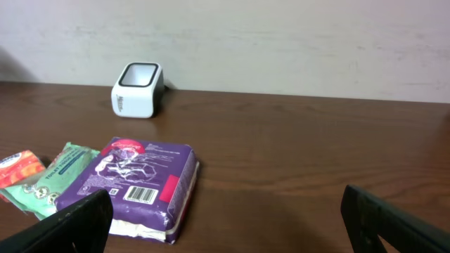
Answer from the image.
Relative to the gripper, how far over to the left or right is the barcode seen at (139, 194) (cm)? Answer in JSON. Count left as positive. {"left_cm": 8.7}
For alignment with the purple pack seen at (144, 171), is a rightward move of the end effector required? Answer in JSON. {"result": false}
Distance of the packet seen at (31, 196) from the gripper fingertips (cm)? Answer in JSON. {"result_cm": 27.0}
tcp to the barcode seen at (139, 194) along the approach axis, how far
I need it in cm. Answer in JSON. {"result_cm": 11.1}
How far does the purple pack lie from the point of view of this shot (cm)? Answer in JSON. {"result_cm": 26.2}
